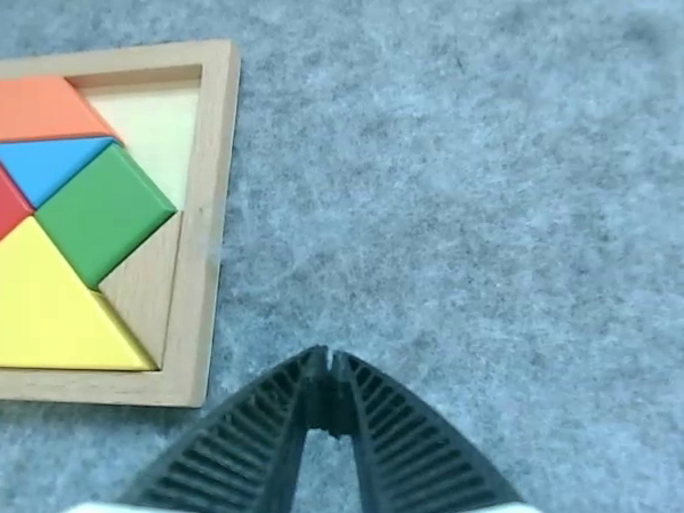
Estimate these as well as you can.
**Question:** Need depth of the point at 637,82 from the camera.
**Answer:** 15.1 centimetres

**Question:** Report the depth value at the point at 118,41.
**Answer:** 19.7 centimetres

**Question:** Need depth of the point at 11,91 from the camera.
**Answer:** 18.7 centimetres

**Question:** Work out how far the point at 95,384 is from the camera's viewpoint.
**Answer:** 15.1 centimetres

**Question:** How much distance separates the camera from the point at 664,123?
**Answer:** 14.5 centimetres

